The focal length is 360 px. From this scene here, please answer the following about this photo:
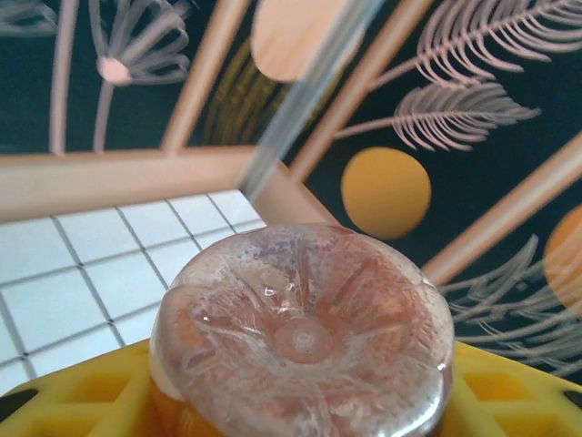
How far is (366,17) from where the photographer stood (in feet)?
2.14

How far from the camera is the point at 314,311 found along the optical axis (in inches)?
2.92

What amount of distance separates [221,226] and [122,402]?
0.68 meters

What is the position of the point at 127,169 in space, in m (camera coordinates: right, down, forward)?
(-0.270, -0.085, 0.599)

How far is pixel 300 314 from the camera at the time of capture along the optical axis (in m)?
0.07

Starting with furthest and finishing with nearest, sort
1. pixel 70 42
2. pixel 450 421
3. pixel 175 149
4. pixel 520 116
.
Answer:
pixel 175 149
pixel 520 116
pixel 70 42
pixel 450 421

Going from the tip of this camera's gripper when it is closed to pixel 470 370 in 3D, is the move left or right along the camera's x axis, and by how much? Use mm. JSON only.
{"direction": "right", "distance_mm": 36}

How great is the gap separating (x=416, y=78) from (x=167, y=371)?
67.0 centimetres

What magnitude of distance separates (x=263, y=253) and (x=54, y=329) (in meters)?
0.48

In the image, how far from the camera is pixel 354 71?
0.69 meters

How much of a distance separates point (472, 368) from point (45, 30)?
0.48 meters

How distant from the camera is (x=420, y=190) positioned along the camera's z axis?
25.80 inches

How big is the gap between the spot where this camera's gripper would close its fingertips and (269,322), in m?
0.03

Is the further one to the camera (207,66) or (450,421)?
(207,66)

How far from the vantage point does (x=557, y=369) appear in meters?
0.07

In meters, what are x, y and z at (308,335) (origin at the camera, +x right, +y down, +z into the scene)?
(0.004, 0.022, 0.070)

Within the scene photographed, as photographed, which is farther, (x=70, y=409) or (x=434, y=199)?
(x=434, y=199)

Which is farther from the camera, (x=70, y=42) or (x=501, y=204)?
(x=501, y=204)

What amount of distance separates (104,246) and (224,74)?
334 millimetres

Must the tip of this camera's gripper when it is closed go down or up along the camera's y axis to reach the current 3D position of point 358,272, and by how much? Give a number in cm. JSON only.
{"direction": "up", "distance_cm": 2.3}

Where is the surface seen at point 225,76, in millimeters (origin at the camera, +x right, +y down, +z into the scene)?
(-105, -234, 585)

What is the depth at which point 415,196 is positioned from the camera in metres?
0.66

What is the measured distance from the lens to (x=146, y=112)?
53.8 cm

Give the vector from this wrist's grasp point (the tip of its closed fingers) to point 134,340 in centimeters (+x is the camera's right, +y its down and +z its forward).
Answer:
(-21.1, 12.9, 39.0)

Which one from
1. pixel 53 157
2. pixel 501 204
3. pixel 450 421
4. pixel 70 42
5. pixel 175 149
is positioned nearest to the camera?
pixel 450 421

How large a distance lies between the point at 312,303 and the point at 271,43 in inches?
23.99

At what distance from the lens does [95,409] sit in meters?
0.06
